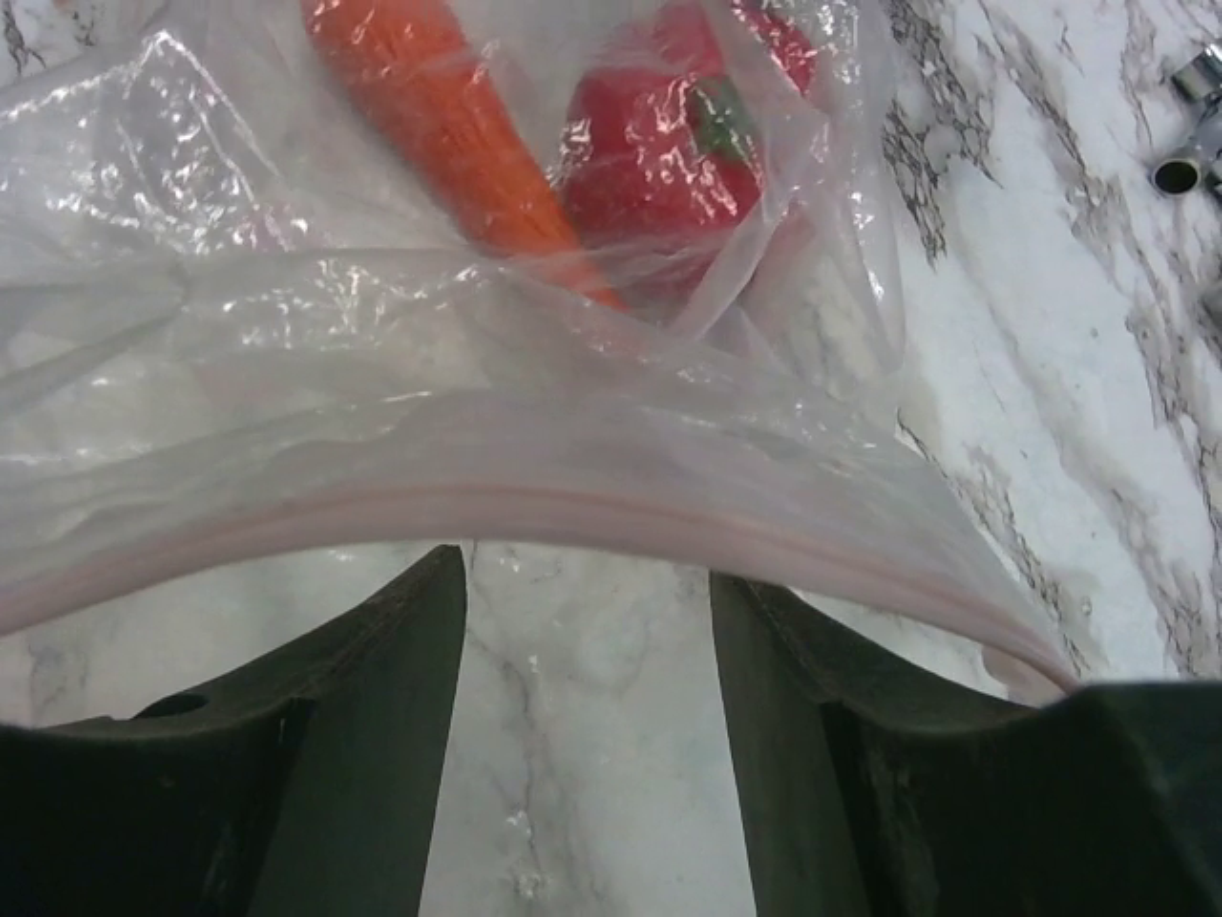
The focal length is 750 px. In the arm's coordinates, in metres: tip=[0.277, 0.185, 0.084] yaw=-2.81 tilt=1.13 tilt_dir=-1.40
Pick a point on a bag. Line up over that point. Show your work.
Bag: pixel (604, 323)
Going straight down, the gripper lands at: (515, 587)
Offset right in the image: about 0.026 m
Offset up in the image: about 0.083 m
Image right, in the arm's axes = (cos(yaw), sin(yaw)) = (cos(-2.81), sin(-2.81)) = (-0.946, -0.326)
Image up, in the arm's axes = (-sin(yaw), cos(yaw)) = (0.326, -0.946)
Move = offset right * image right + offset up * image up = 0.026 * (-0.946, -0.326) + 0.083 * (0.326, -0.946) = (0.002, -0.087) m
Goal = tip + move = (0.277, 0.185) + (0.002, -0.087) = (0.279, 0.098) m
Distance to move = sqrt(0.002^2 + (-0.087)^2) = 0.087 m
Lined up before the move (within 0.02 m)? 0.087 >= 0.02, so no
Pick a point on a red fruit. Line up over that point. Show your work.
Red fruit: pixel (663, 172)
Going straight down, the gripper lands at: (515, 587)
Offset right in the image: about 0.040 m
Offset up in the image: about 0.128 m
Image right, in the arm's axes = (cos(yaw), sin(yaw)) = (cos(-2.81), sin(-2.81)) = (-0.946, -0.326)
Image up, in the arm's axes = (-sin(yaw), cos(yaw)) = (0.326, -0.946)
Move = offset right * image right + offset up * image up = 0.040 * (-0.946, -0.326) + 0.128 * (0.326, -0.946) = (0.004, -0.134) m
Goal = tip + move = (0.277, 0.185) + (0.004, -0.134) = (0.281, 0.051) m
Distance to move = sqrt(0.004^2 + (-0.134)^2) = 0.134 m
Lined up before the move (within 0.02 m)? 0.134 >= 0.02, so no
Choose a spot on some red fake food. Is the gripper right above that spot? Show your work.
Red fake food: pixel (401, 56)
Going straight down, the gripper lands at: (515, 587)
Offset right in the image: about -0.041 m
Offset up in the image: about 0.157 m
Image right, in the arm's axes = (cos(yaw), sin(yaw)) = (cos(-2.81), sin(-2.81)) = (-0.946, -0.326)
Image up, in the arm's axes = (-sin(yaw), cos(yaw)) = (0.326, -0.946)
Move = offset right * image right + offset up * image up = -0.041 * (-0.946, -0.326) + 0.157 * (0.326, -0.946) = (0.090, -0.135) m
Goal = tip + move = (0.277, 0.185) + (0.090, -0.135) = (0.367, 0.050) m
Distance to move = sqrt(0.090^2 + (-0.135)^2) = 0.162 m
Lined up (within 0.02 m)? 0.162 >= 0.02, so no
